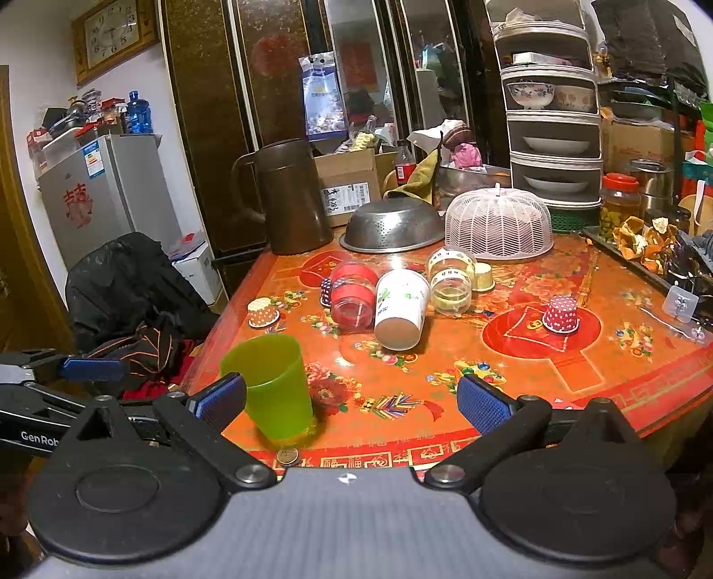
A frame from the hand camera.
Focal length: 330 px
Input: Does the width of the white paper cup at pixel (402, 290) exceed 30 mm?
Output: Yes
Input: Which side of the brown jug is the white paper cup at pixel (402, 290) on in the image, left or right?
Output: Right
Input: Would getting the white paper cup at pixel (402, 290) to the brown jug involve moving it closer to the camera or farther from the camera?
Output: Farther
